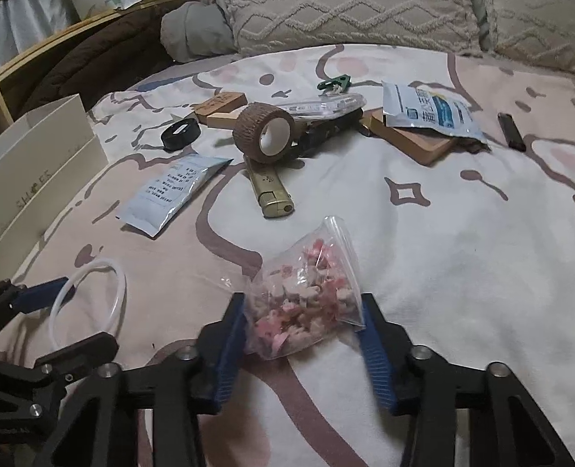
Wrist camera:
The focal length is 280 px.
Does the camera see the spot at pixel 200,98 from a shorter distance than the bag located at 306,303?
no
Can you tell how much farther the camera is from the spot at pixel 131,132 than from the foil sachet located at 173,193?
about 18.3 centimetres
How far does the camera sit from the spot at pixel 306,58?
about 34.9 centimetres
